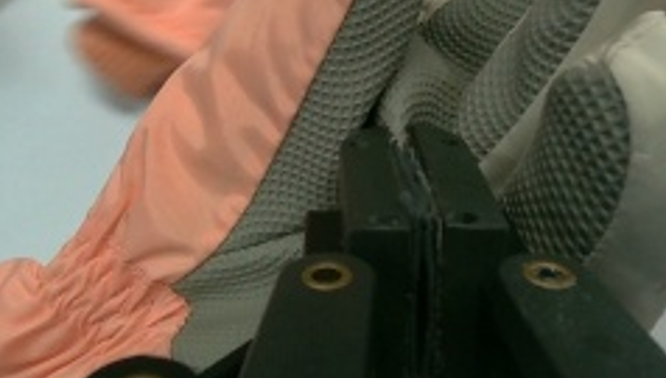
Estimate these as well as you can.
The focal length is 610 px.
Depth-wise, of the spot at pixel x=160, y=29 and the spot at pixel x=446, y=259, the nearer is the spot at pixel x=446, y=259.
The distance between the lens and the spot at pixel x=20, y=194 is 272mm.
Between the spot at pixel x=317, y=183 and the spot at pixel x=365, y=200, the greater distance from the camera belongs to the spot at pixel x=317, y=183.
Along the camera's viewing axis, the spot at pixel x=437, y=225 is 80mm out.
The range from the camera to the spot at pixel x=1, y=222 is 267mm.
